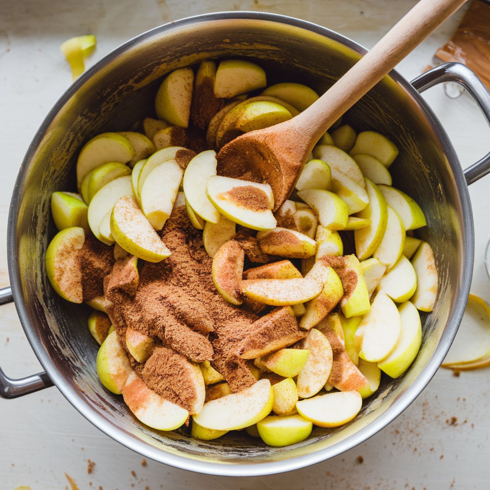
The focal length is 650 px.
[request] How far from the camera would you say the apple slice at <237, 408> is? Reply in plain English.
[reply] The apple slice at <237, 408> sits 48.3 centimeters from the camera.
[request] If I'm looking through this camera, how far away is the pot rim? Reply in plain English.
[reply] The estimated depth of the pot rim from the camera is 45.9 centimeters.
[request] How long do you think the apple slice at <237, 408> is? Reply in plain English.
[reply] The actual length of the apple slice at <237, 408> is close to 5.9 centimeters.
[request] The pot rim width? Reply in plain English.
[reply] For the pot rim, the width is 33.1 centimeters.
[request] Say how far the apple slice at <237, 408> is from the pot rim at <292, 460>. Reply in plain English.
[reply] The straight-line distance between the apple slice at <237, 408> and the pot rim at <292, 460> is 5.5 centimeters.
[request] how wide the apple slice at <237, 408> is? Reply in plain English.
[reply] The true width of the apple slice at <237, 408> is 2.6 centimeters.
